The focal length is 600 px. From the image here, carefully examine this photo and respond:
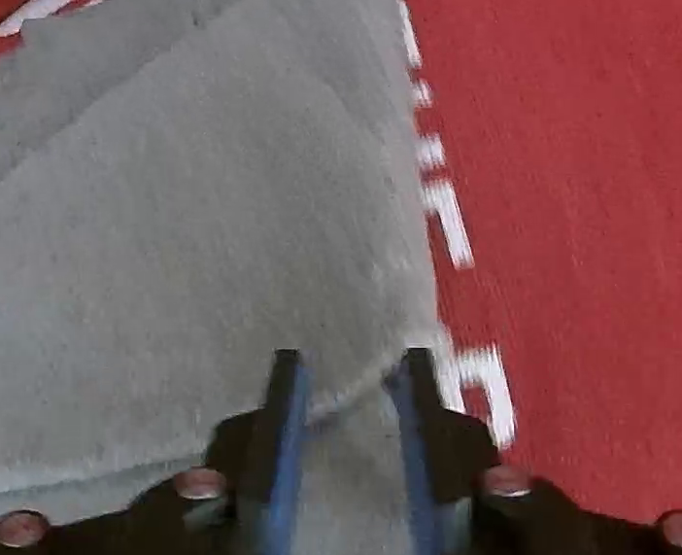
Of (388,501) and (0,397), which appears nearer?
(388,501)

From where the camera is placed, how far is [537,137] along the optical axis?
172 millimetres

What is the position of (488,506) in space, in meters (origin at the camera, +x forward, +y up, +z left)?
(0.079, -0.033, -0.021)

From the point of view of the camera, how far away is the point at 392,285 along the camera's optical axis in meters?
0.168

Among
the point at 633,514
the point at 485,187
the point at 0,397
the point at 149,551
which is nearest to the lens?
the point at 149,551

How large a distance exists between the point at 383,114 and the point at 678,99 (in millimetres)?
94

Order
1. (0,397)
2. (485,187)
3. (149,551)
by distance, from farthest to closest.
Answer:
1. (0,397)
2. (485,187)
3. (149,551)

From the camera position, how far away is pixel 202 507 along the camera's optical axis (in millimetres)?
81

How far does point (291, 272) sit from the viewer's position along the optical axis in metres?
0.178

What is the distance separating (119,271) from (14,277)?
0.197 feet

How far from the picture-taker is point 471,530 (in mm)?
81

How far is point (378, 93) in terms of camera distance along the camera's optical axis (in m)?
0.179

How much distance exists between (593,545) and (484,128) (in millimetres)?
137

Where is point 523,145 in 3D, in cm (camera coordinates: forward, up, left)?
(17.3, 3.9, -5.5)

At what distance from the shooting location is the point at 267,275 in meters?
0.182

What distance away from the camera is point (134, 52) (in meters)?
0.231

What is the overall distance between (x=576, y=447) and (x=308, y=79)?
138mm

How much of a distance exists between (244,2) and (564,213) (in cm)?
13.5

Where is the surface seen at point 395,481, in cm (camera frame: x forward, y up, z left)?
(16.0, -5.7, -1.5)

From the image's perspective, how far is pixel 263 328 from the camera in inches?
7.04

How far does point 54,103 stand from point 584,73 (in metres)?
0.223

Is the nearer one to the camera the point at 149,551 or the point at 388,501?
the point at 149,551
